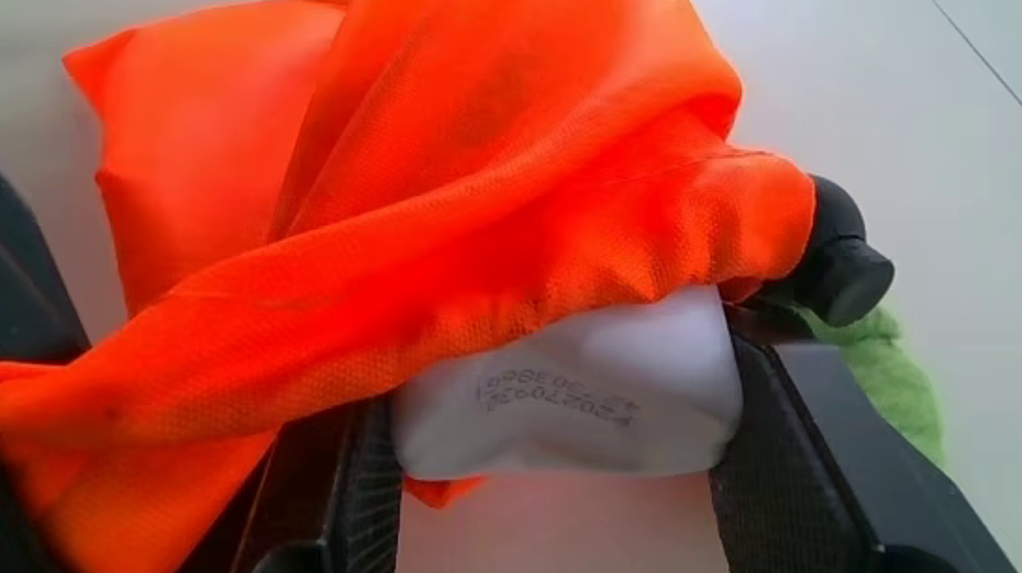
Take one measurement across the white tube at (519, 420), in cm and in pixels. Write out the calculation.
Actual span ≈ 3.6 cm
Edges: (396, 449), (736, 370)
Span in pixels = √((736 - 396)² + (449 - 370)²) = 349 px
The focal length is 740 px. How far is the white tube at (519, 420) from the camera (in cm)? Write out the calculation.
Distance from the camera = focal length · actual span / span in pixels = 740 · 3.6 / 349 = 7.6 cm
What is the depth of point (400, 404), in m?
0.076
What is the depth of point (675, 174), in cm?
7.2
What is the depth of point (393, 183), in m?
0.076
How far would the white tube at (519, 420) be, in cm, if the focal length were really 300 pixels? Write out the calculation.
Distance from the camera = focal length · actual span / span in pixels = 300 · 3.6 / 349 = 3.1 cm
